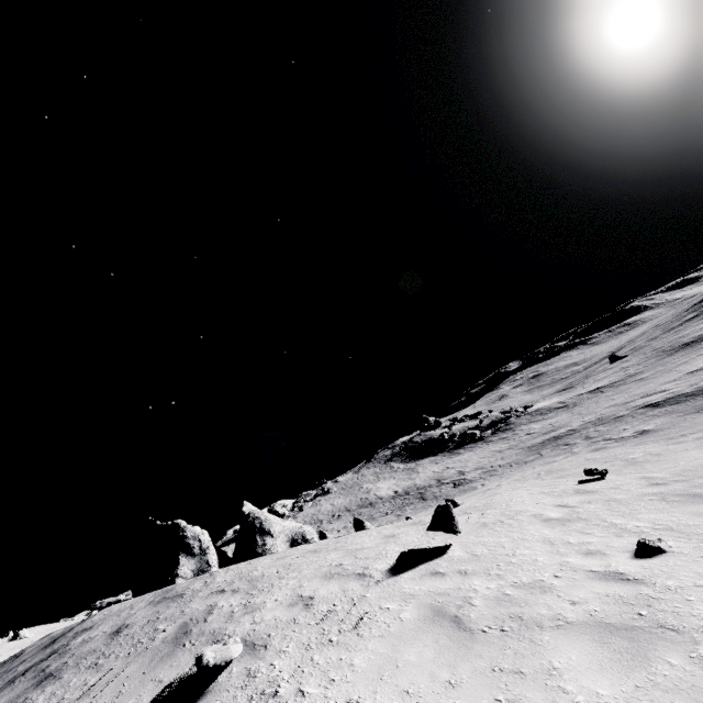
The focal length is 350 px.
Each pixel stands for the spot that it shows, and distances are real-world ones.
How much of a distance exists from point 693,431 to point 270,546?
15143 millimetres

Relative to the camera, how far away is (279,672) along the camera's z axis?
3.82 m

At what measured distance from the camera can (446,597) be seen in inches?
184

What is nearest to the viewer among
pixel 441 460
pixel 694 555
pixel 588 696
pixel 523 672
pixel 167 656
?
pixel 588 696

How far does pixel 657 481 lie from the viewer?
8.00 metres

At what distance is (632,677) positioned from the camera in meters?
2.67

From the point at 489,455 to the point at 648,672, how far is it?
27831 mm

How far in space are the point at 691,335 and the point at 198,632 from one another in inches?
1954

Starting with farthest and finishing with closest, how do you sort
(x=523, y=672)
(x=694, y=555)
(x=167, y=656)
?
1. (x=167, y=656)
2. (x=694, y=555)
3. (x=523, y=672)

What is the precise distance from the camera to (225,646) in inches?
163

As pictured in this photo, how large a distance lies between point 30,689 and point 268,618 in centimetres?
417

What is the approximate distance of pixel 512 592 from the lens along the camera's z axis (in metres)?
4.38

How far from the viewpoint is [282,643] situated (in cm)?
442

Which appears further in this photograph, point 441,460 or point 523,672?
point 441,460

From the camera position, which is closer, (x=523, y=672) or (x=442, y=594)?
(x=523, y=672)

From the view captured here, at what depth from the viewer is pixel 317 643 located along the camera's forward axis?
13.9 ft

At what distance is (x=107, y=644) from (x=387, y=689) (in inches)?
234

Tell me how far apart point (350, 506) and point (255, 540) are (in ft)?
61.7

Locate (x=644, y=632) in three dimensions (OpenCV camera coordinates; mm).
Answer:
(2581, 2475, 3100)

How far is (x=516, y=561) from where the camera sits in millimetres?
5215

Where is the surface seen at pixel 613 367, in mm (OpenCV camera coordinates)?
(34168, 2077, 45844)

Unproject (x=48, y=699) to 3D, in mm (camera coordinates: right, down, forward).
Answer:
(-4244, 4876, 4930)
